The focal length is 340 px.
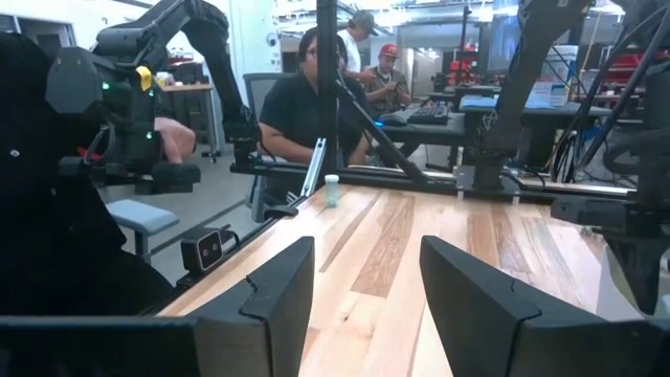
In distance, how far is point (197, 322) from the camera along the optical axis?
0.117 ft

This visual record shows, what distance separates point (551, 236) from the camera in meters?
0.544

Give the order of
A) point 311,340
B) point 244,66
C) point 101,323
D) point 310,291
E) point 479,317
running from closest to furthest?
point 101,323
point 479,317
point 310,291
point 311,340
point 244,66

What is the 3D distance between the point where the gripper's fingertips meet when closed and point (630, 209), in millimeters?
270

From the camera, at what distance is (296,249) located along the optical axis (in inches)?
3.69

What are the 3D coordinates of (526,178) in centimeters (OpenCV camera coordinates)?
(41.3, -2.6, 73.5)

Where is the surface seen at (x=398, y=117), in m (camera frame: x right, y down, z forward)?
(0.234, -0.270, 1.270)

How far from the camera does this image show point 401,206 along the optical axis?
0.665 m

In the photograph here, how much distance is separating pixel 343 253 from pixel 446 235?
179mm

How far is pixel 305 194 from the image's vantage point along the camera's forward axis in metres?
0.730

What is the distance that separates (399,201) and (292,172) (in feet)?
0.940

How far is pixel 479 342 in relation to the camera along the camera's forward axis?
0.071 m

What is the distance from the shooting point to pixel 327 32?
2.271 feet

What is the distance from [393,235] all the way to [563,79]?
1149mm

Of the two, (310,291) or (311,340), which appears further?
(311,340)

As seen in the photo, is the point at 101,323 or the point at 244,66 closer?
the point at 101,323

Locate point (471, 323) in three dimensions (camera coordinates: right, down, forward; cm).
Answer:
(3.0, 2.9, 7.5)

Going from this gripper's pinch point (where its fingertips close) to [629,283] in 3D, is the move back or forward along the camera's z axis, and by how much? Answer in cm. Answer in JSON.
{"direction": "forward", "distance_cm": 18.0}

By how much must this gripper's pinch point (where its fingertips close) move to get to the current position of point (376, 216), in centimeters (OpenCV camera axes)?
(6.3, 2.8, 51.0)

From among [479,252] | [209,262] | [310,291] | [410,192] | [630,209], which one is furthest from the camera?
[410,192]

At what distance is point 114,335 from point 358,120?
2.436 feet

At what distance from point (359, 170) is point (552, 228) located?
0.421 m

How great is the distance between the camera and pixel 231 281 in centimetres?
42.3

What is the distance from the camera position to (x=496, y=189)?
2.267ft

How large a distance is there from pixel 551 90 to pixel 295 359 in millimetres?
1429

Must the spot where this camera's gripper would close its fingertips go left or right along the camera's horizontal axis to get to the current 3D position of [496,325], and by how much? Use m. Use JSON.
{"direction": "right", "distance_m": 0.021}

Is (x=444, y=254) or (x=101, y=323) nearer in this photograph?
(x=101, y=323)
